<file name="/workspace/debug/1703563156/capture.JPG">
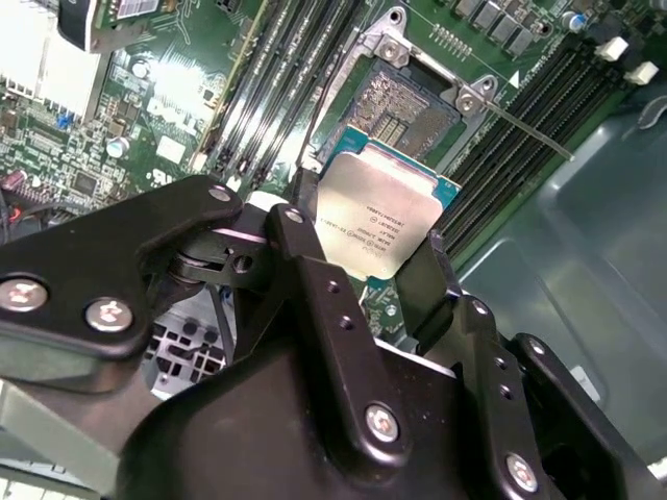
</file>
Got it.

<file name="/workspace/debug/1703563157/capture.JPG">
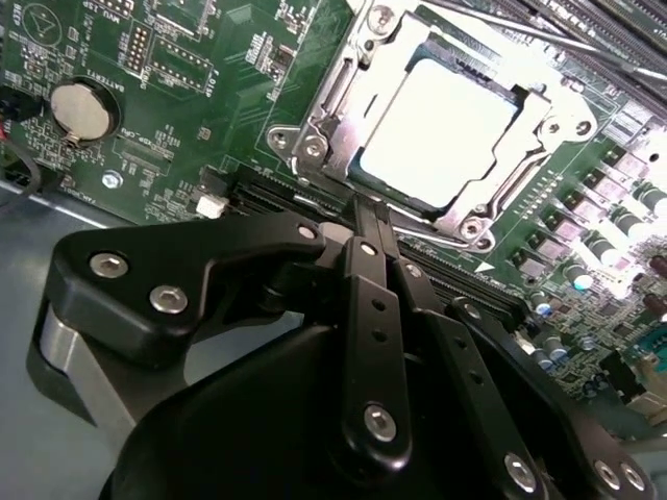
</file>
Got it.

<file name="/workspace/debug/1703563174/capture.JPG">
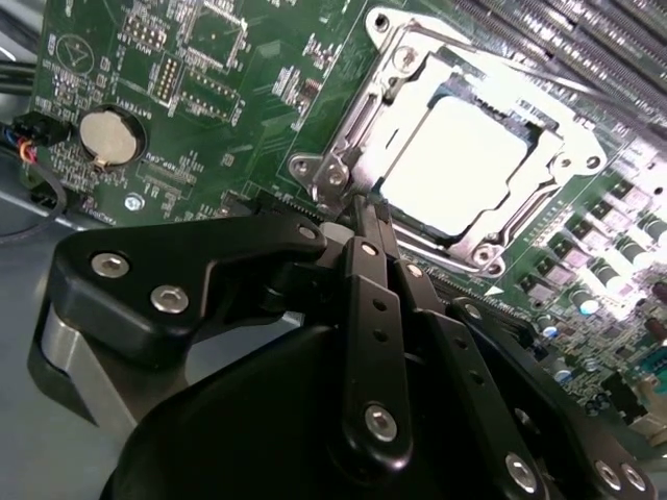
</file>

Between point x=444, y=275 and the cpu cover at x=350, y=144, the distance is 74 millimetres.
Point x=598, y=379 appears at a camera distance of 215 millimetres.
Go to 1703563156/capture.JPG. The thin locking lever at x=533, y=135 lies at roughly 213 millimetres from the camera.
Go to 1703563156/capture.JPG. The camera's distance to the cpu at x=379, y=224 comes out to 145 millimetres.
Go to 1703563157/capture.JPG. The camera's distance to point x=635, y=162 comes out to 147 millimetres.
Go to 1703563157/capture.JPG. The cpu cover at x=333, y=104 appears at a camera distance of 139 millimetres.
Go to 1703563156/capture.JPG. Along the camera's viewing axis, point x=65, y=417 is 55 millimetres out.
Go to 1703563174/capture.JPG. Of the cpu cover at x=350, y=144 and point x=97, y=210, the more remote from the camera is point x=97, y=210.
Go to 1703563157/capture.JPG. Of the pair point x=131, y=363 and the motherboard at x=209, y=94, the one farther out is the motherboard at x=209, y=94.
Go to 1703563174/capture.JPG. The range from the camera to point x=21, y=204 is 160 millimetres.
